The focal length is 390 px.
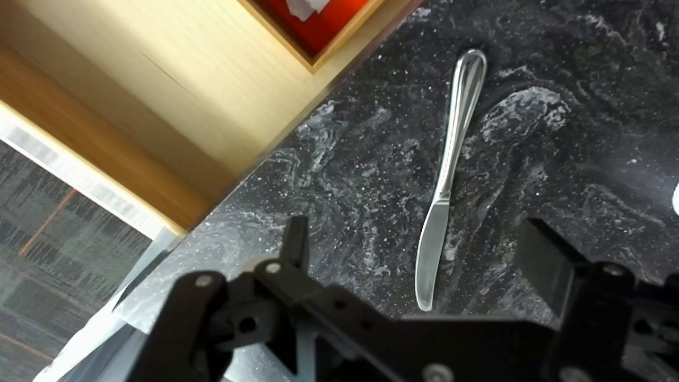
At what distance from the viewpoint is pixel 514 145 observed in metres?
0.301

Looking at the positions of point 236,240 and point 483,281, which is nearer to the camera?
point 236,240

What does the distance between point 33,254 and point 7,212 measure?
0.549ft

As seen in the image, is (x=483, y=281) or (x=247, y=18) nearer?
(x=483, y=281)

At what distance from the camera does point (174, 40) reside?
391 millimetres

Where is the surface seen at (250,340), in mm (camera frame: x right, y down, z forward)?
(-27, 44, 115)

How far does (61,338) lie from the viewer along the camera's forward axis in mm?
1483

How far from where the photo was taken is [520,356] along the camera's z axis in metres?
0.084

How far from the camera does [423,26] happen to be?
258 millimetres

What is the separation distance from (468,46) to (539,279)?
7.11 inches

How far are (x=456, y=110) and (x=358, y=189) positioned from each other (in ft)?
0.308

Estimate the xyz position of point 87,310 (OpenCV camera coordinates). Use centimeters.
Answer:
(-93.7, 43.5, 143.3)

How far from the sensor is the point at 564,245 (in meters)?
0.132

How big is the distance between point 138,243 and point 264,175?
3.991ft

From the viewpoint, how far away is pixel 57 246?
1304 millimetres

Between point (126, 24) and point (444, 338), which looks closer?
point (444, 338)

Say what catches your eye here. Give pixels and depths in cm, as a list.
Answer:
- knife (447, 170): 29.8 cm

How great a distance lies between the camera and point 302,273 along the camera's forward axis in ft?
0.370
